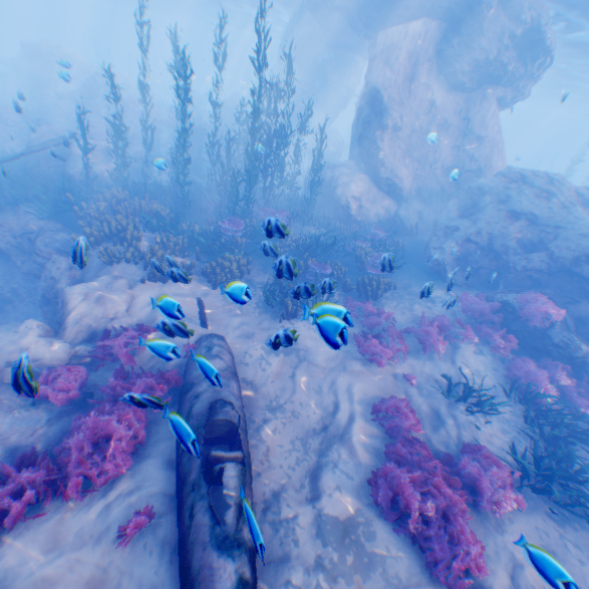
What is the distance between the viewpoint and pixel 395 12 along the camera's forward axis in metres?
17.6

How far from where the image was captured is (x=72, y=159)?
16668 mm

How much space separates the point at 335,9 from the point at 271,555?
2695 centimetres

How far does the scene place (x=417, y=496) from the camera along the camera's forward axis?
5.62m

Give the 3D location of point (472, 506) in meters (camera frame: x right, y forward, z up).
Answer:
(3.63, 6.53, -4.31)

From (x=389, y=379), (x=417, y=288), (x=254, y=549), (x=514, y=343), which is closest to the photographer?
(x=254, y=549)

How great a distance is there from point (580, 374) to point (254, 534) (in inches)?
459

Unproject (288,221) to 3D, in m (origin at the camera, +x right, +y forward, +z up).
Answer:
(-0.25, 14.24, 3.27)

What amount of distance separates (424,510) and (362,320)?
6550mm

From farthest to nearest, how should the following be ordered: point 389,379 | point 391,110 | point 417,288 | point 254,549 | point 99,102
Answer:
point 99,102, point 391,110, point 417,288, point 389,379, point 254,549

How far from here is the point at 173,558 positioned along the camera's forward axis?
473cm

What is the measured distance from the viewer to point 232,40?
6940cm

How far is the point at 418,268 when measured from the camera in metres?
14.1

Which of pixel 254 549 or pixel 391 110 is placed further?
pixel 391 110

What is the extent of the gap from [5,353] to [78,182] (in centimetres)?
1206

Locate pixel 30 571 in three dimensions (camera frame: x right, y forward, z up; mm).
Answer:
(-3491, 4425, -3666)

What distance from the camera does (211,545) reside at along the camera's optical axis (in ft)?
14.4

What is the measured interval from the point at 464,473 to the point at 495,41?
19583mm

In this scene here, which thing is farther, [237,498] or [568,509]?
[568,509]

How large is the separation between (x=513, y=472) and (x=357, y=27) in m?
26.2

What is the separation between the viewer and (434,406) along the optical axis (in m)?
8.83

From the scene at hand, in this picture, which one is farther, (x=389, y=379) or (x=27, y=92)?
(x=27, y=92)

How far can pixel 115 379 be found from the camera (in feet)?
23.4
